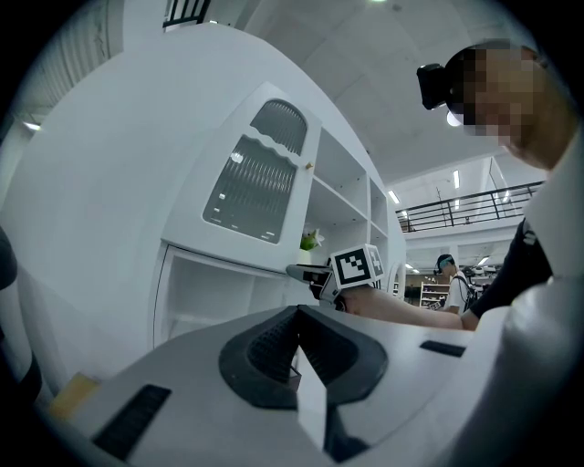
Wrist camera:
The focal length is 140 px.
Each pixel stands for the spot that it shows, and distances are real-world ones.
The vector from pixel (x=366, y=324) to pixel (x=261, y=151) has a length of 0.401 metres.
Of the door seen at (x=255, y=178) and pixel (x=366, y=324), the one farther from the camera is the door seen at (x=255, y=178).
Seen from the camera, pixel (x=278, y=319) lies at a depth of 0.084 metres.
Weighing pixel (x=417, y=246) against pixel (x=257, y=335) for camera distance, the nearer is pixel (x=257, y=335).
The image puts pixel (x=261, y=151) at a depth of 0.329 metres.
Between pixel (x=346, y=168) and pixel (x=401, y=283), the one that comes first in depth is pixel (x=346, y=168).
